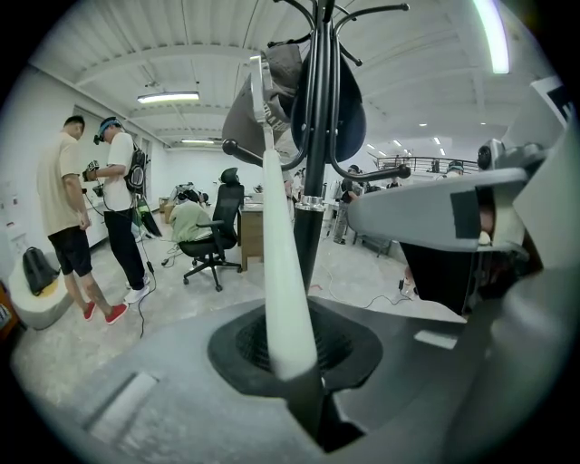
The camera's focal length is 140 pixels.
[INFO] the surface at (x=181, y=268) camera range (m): 1.4
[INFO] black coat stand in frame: yes
